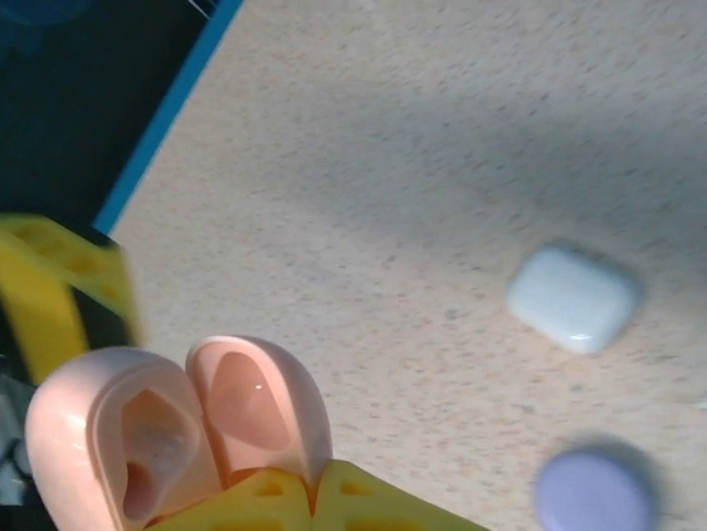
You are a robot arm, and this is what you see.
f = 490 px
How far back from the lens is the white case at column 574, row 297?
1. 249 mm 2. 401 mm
1
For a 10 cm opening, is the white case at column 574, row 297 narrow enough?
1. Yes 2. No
1
